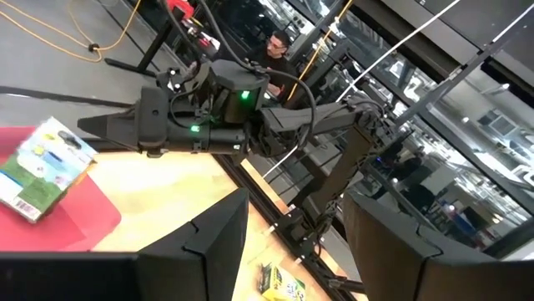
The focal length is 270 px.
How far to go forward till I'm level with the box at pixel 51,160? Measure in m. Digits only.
0.228
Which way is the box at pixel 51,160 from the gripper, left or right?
left
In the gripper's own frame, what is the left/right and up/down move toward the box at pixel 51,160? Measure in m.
0.296 to the left, 0.072 down
